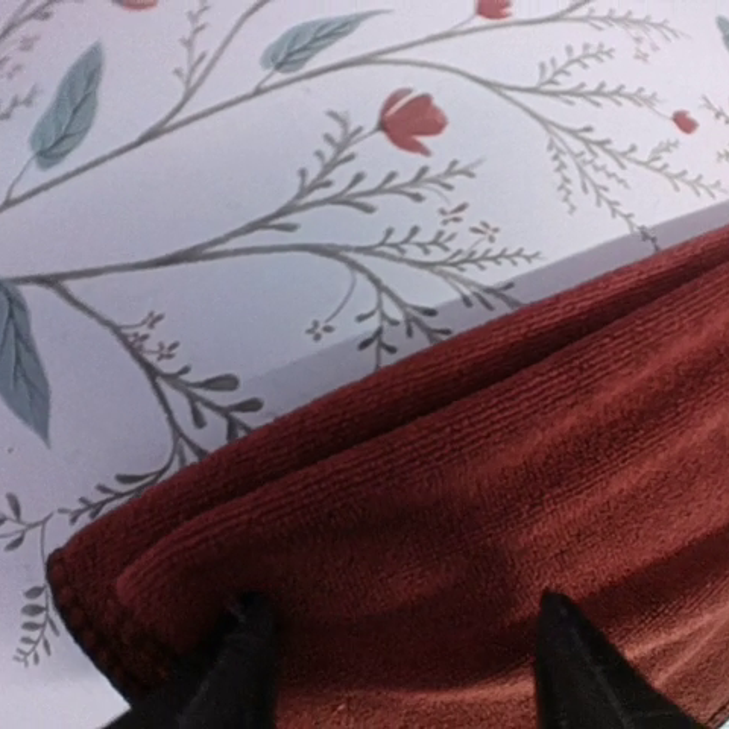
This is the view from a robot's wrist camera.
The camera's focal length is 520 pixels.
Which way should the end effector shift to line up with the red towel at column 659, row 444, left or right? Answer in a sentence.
To reach the red towel at column 659, row 444, the hand has to go right.

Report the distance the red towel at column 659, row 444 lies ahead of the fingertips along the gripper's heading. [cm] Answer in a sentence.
Counting only the direction the gripper points, the red towel at column 659, row 444 is ahead of the jaw tips by 2.3 cm.

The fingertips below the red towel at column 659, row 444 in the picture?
Yes.

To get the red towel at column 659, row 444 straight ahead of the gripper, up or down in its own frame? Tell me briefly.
Move up.

